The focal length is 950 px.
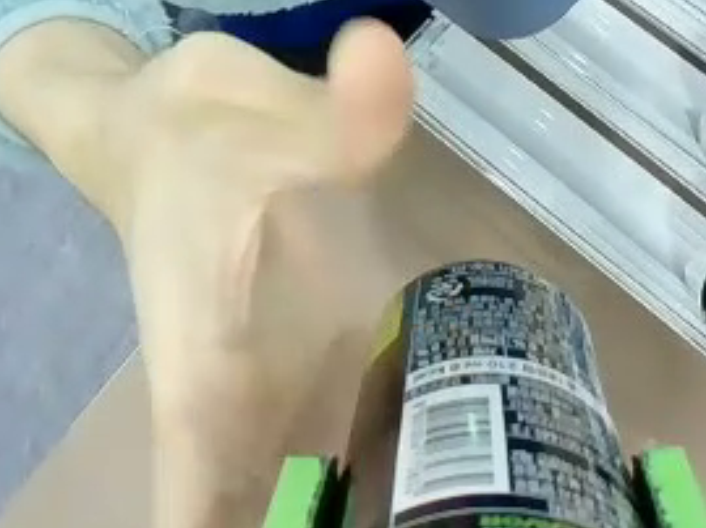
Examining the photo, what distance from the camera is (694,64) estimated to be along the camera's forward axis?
575 mm

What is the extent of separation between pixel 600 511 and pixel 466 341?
1.83 inches

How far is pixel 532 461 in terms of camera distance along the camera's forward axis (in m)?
0.123

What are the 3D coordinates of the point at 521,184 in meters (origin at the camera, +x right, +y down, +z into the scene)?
(0.107, -0.051, 0.594)

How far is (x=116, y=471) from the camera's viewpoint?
647 mm

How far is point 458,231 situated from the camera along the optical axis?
60.4 cm

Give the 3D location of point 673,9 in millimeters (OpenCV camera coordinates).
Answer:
(211, -170, 585)

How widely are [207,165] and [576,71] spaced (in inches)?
16.17

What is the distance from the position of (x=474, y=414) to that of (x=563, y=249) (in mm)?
460

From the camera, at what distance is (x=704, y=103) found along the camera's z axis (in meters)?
0.565

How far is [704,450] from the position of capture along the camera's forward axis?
525 millimetres

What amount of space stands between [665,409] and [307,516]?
0.451 m

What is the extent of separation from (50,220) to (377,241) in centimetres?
132.2

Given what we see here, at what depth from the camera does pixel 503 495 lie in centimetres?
11.5

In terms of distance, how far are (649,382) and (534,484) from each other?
1.497 ft

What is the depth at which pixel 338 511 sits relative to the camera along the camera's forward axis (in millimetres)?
142

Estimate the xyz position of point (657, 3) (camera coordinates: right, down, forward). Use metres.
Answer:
(0.201, -0.174, 0.590)

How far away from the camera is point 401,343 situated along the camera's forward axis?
0.556 feet
